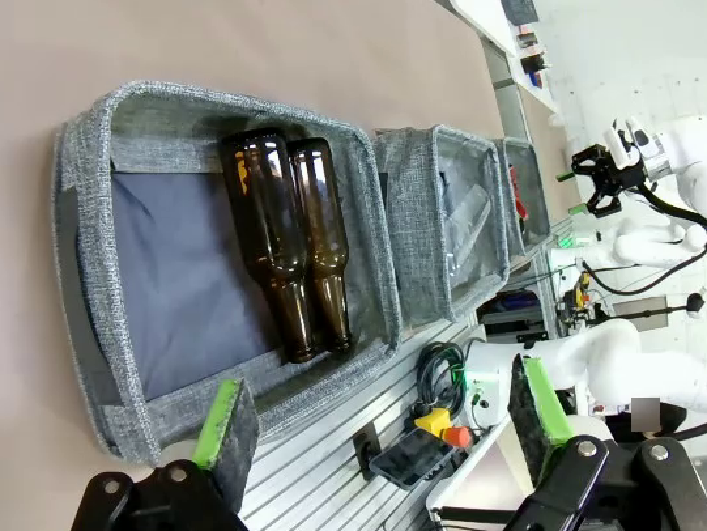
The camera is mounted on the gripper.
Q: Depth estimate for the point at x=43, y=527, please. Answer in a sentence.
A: Looking through the camera, the point at x=43, y=527 is about 21.8 centimetres away.
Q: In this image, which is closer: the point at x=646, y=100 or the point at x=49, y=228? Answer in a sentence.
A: Between the point at x=49, y=228 and the point at x=646, y=100, the nearer to the camera turns out to be the point at x=49, y=228.
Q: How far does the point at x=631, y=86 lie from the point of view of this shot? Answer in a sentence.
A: The distance from the camera to the point at x=631, y=86 comes out to 242.7 centimetres.
